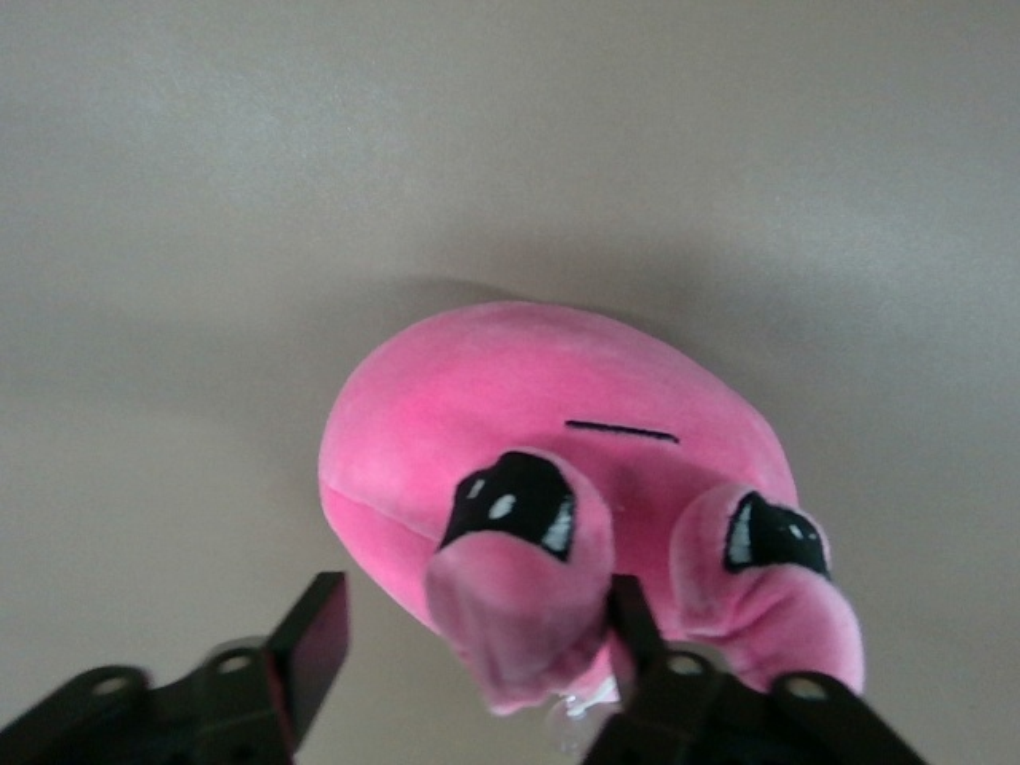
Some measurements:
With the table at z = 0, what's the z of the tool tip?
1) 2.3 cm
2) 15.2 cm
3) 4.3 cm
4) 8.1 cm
2

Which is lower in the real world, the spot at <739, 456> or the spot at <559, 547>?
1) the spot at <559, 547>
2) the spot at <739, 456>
2

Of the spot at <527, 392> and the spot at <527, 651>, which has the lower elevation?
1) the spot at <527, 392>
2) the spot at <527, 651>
1

